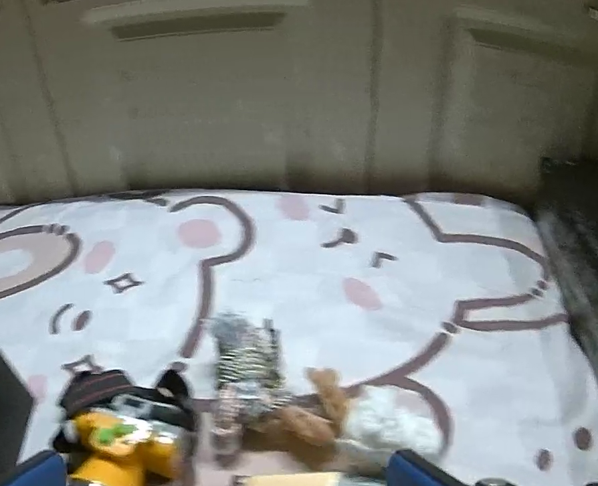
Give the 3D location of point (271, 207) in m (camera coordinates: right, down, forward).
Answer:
(-0.028, -0.037, 0.526)

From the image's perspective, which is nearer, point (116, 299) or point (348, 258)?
point (116, 299)

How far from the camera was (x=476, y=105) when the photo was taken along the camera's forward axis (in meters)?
0.497

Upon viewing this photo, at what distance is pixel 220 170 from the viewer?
557 millimetres

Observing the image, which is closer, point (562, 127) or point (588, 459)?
point (588, 459)

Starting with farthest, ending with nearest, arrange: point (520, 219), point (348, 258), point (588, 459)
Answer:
1. point (520, 219)
2. point (348, 258)
3. point (588, 459)

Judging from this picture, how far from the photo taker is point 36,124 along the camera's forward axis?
507 mm

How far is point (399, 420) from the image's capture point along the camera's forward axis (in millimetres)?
288

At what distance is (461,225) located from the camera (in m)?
0.515

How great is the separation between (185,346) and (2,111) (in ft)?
1.185

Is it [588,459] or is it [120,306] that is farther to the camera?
[120,306]

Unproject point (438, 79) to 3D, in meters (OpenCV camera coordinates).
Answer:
(0.145, -0.170, 0.483)

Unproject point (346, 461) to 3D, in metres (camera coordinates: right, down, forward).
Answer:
(0.035, 0.145, 0.314)

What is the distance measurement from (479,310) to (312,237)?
0.176 m

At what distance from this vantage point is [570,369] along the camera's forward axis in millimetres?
381

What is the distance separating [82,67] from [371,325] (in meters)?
0.385

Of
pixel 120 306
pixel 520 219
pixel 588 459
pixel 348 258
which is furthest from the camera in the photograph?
pixel 520 219

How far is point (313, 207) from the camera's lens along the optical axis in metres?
0.528

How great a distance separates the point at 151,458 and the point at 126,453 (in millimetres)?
20

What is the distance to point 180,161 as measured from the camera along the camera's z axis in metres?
0.549

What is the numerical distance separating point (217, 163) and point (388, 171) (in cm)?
19.1

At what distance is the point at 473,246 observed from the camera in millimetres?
494

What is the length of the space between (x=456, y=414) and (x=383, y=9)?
1.185 feet
